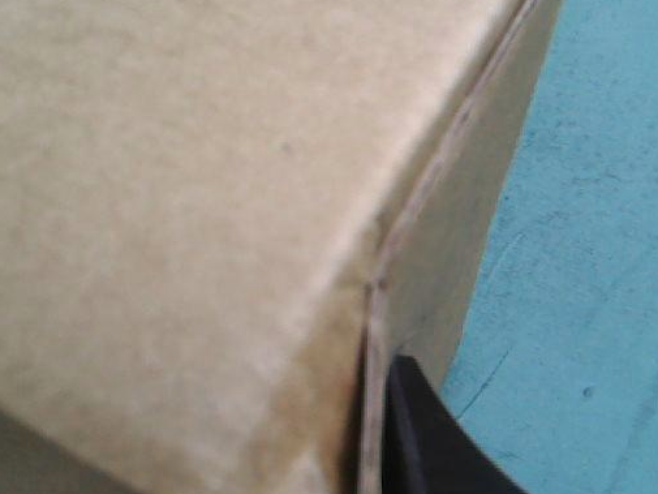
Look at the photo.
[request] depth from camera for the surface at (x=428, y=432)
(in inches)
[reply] ~3.5 inches
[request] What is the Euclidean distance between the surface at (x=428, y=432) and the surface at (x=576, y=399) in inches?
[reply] ~6.9 inches
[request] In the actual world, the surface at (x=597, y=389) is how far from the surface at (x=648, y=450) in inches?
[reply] ~1.0 inches
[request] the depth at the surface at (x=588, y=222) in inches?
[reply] ~10.9 inches
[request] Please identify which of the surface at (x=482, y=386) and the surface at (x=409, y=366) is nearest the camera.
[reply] the surface at (x=409, y=366)
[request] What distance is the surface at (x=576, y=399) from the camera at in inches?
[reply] ~9.6 inches
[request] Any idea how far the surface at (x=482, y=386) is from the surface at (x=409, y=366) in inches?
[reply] ~5.8 inches
